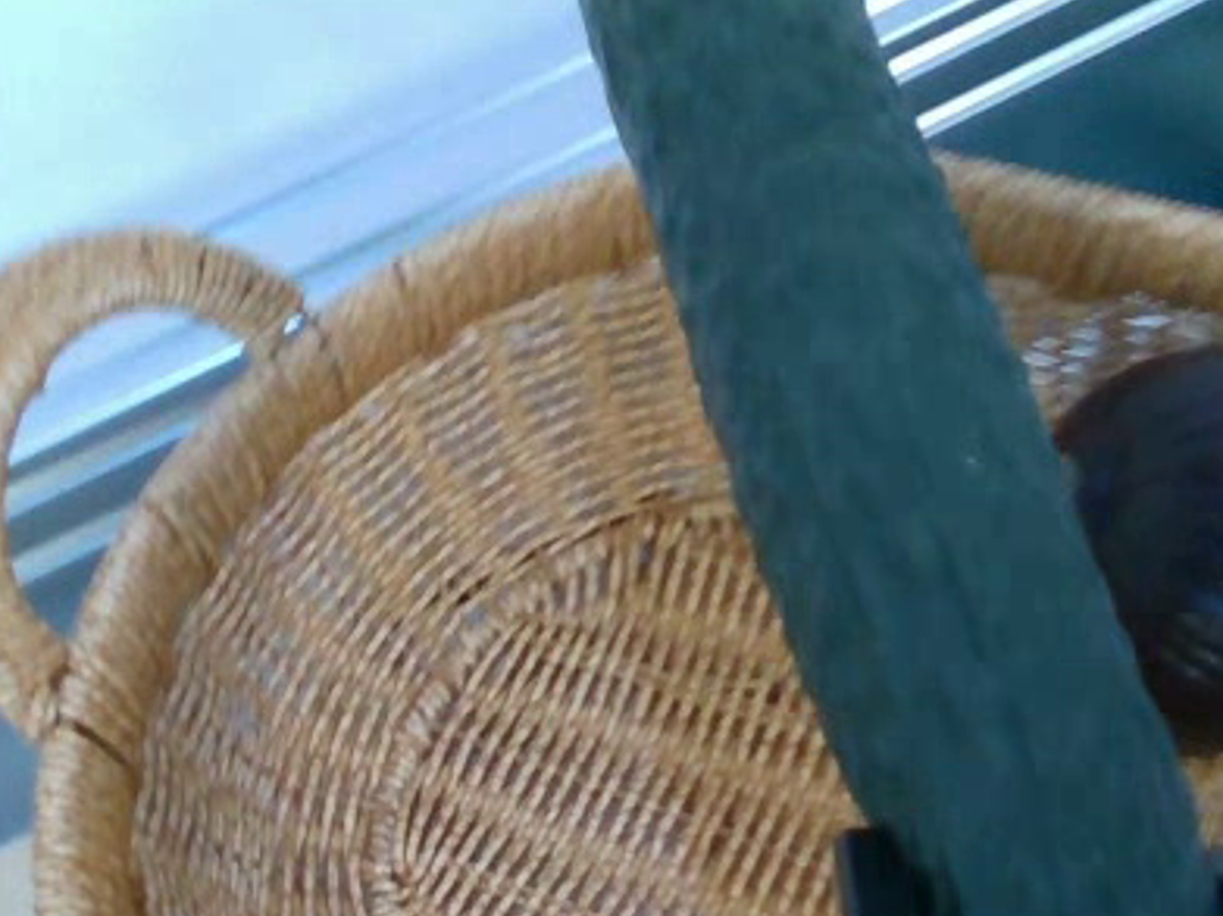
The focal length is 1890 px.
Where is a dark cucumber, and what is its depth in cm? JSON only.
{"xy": [902, 486], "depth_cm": 17.3}
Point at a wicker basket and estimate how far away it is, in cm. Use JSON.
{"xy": [339, 704], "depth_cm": 42.4}
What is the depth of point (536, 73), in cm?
55.1
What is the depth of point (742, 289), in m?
0.187
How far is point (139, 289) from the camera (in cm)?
37.2
